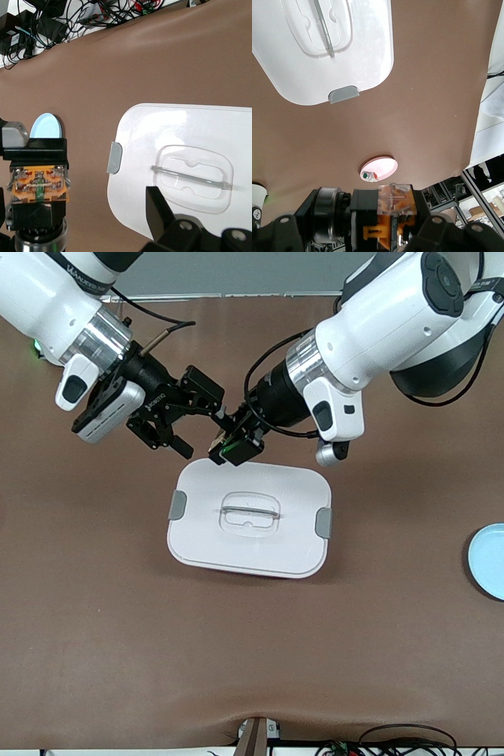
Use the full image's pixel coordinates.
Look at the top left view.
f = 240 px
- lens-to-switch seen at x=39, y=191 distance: 14.2 cm
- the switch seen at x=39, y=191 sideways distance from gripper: left 2.0 cm
